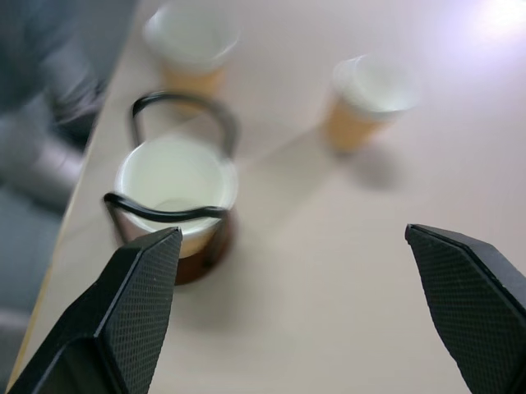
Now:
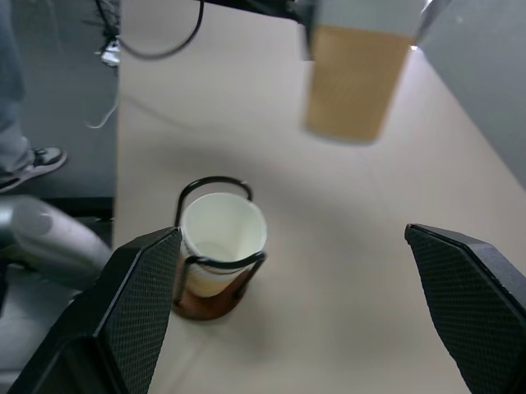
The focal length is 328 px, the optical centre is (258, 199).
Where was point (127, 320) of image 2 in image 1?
on the gripper
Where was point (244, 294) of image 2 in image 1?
[223, 262]
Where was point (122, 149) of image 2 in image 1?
[123, 74]
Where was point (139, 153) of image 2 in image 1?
[141, 80]
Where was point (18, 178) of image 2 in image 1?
[72, 115]
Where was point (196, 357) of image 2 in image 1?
hidden
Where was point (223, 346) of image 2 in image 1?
[181, 319]
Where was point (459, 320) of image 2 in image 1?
on the gripper
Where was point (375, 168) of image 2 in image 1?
[434, 143]
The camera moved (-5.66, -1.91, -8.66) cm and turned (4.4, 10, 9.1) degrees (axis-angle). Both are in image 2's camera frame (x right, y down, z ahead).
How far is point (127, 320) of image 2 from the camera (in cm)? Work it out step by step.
Same point in image 1: it moves with the camera, so can't triangulate
Depth by eye ≈ 6.5 cm
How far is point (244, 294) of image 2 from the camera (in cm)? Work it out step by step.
Same point in image 1: (223, 262)
Lens distortion: small
With the camera's turn undone = (223, 262) rotated by (-4.4, -10, -9.1) degrees = (176, 301)
Parallax in x = 176 - 244 = -68 px
Pixels from centre = 176 - 258 = -82 px
Depth = (focal length × move right - pixels from centre × move ahead) / parallax = (328 × (-5.66) - (-82) × (-8.66)) / (-68) = (-1856.48 - 710.12) / (-68) = -2566.6 / (-68) = 37.7 cm
